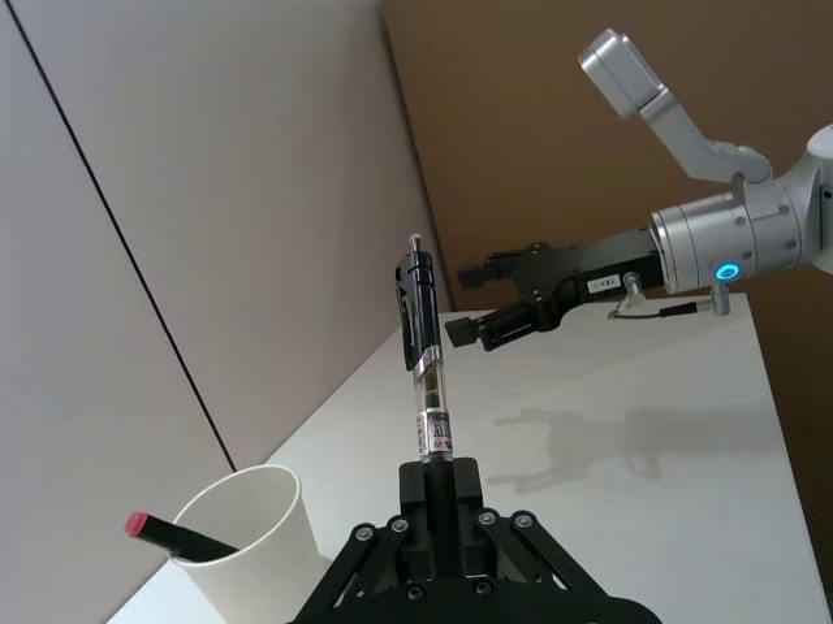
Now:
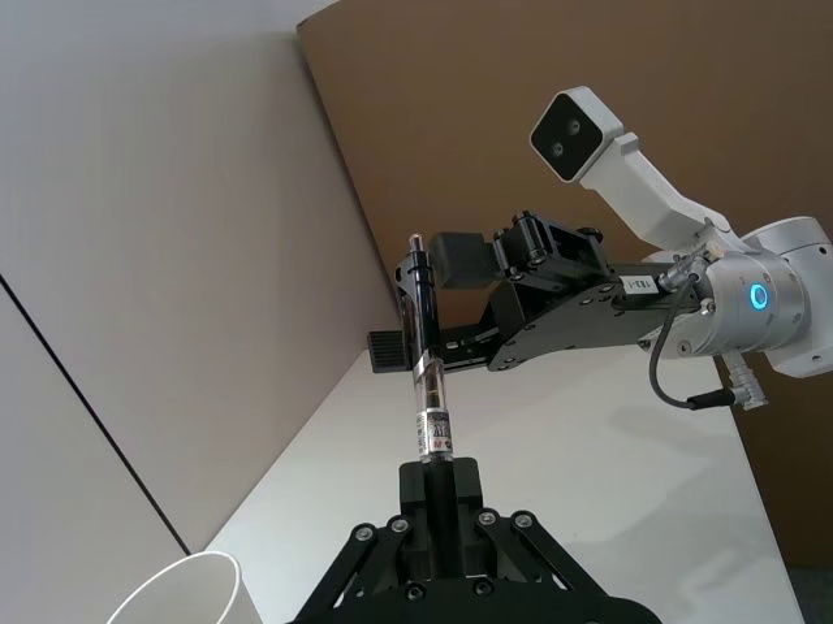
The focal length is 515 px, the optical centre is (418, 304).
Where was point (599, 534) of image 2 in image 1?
[630, 503]
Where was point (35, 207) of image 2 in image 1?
[138, 141]
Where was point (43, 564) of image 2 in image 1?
[122, 461]
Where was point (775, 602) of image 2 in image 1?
[798, 580]
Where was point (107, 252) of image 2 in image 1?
[194, 191]
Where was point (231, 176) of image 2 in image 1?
[307, 132]
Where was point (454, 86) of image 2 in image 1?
[530, 63]
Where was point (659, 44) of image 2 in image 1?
[748, 35]
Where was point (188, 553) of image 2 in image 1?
[239, 475]
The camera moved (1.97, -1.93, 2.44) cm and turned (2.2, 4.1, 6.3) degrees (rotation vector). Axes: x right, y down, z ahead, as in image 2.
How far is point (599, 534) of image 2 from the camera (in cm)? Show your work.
Same point in image 1: (630, 503)
Lens distortion: small
Without the rotation = (630, 503) rotated by (-2.2, -4.1, -6.3) degrees = (612, 498)
Parallax in y = 498 - 534 = -36 px
Pixels from centre = 498 - 304 = 194 px
Depth = (focal length * move down - pixels from centre * move ahead) / parallax = (515 * (-1.93) - 194 * 2.44) / (-36) = (-993.95 - 473.36) / (-36) = -1467.31 / (-36) = 40.8 cm
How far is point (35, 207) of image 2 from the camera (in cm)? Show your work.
Same point in image 1: (138, 141)
Lens distortion: small
Without the rotation = (138, 141) rotated by (-2.2, -4.1, -6.3) degrees = (76, 190)
Parallax in x = 76 - 35 = 41 px
Pixels from centre = 76 - 418 = -342 px
Depth = (focal length * move right - pixels from centre * move ahead) / parallax = (515 * 1.97 - (-342) * 2.44) / 41 = (1014.55 - (-834.48)) / 41 = 1849.03 / 41 = 45.1 cm
